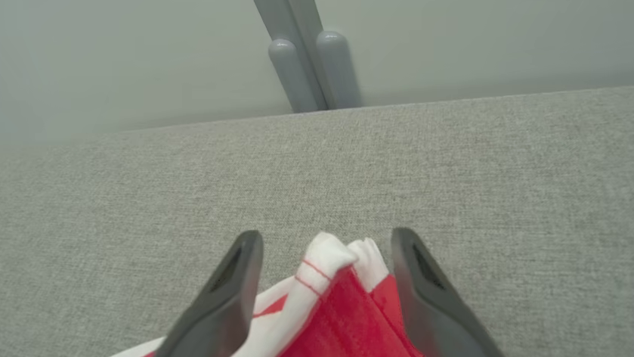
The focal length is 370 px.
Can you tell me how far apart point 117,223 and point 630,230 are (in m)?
0.249

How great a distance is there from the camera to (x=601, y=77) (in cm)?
43.0

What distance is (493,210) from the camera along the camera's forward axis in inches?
6.42

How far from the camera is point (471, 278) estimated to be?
0.144m

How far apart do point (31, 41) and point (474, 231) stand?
2.302 ft

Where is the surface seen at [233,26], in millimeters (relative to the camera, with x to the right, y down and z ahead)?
(-106, -191, 485)

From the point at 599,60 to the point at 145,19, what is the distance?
1.805 ft

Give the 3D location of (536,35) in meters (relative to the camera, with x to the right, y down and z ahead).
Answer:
(0.234, -0.153, 0.410)

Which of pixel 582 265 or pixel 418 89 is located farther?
pixel 418 89

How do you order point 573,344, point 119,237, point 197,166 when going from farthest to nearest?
point 197,166 → point 119,237 → point 573,344

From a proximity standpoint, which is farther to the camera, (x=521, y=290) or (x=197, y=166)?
(x=197, y=166)

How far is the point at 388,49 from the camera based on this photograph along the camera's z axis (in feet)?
1.527

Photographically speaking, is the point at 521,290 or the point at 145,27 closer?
the point at 521,290

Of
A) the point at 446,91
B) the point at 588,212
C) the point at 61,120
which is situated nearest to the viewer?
the point at 588,212

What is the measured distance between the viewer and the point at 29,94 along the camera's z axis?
0.693 meters

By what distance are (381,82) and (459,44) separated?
0.105 m

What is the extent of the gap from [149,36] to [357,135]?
17.24 inches

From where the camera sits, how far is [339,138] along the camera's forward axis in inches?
8.62

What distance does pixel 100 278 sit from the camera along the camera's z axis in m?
0.188

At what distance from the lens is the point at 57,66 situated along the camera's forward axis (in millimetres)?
615

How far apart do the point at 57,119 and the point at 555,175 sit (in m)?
0.856

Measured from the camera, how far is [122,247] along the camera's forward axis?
0.199 metres

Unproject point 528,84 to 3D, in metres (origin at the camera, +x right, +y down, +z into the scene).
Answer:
(0.254, -0.113, 0.459)
